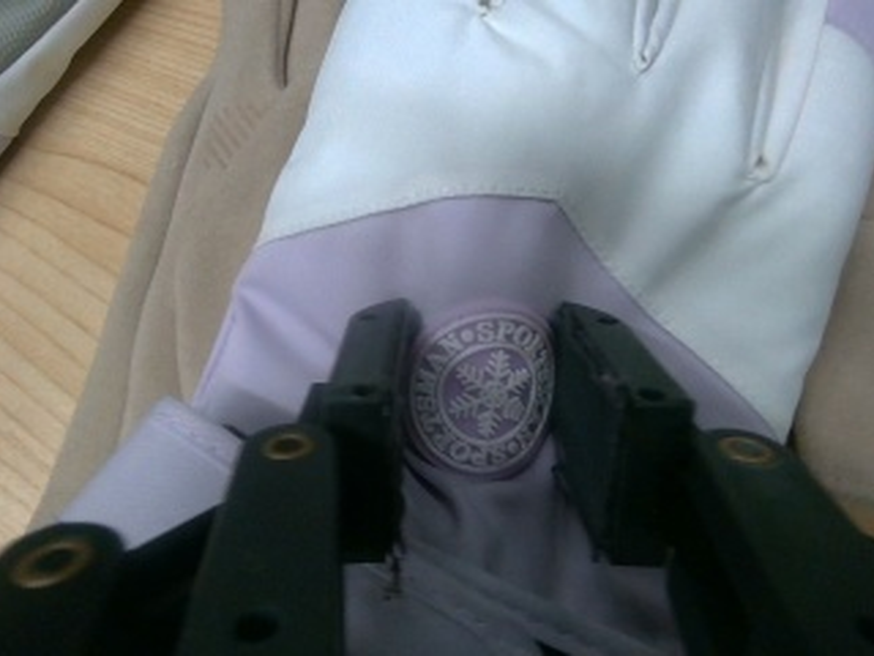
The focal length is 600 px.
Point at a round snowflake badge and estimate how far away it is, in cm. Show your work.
Pixel: (482, 392)
Opposite edges: (482, 315), (482, 474)
Apparent span = 474 - 315 = 159 px
Physical span ≈ 2.5 cm
Distance from the camera = focal length * physical span / apparent span = 600 * 2.5 / 159 = 9.4 cm
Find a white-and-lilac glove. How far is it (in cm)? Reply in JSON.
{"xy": [553, 176], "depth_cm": 9.6}
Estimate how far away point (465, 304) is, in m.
0.10
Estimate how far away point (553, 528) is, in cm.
9.1
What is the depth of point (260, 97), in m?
0.17
